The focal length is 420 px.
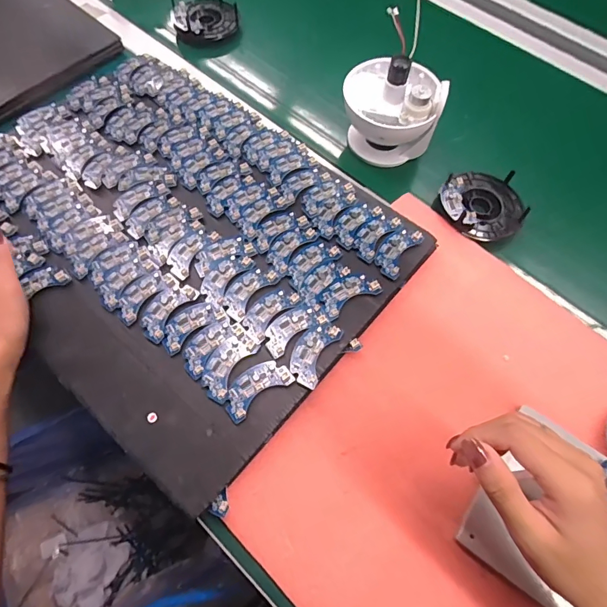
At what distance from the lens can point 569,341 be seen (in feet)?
1.444

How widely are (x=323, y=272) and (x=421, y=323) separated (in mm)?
117

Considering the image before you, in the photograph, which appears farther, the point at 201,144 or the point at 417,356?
the point at 201,144

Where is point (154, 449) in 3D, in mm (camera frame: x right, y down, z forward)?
(-130, 127, 364)

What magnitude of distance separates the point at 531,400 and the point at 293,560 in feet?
0.882

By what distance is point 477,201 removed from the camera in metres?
0.516

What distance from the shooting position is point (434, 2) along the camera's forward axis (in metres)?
0.748

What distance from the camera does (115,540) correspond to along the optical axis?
94.4cm

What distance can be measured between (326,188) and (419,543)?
1.196 feet

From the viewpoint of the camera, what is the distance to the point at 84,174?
488 mm

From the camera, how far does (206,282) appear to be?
0.427 metres

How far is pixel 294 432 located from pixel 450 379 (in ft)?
0.538

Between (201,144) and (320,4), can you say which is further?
(320,4)

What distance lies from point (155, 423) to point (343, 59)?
93.8 cm

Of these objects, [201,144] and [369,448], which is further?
[201,144]

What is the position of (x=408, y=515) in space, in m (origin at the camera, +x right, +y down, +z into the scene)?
(0.090, 0.182, 0.359)

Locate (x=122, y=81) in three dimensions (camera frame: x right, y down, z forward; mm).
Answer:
(-240, -296, 556)

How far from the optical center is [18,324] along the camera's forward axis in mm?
371

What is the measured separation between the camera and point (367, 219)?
1.513ft

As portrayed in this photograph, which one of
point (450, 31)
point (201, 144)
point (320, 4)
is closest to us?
point (201, 144)

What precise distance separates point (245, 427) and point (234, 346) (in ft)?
0.244

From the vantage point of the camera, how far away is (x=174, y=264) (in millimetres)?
434

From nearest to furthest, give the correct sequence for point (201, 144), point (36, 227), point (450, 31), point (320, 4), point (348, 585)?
point (348, 585)
point (36, 227)
point (201, 144)
point (450, 31)
point (320, 4)
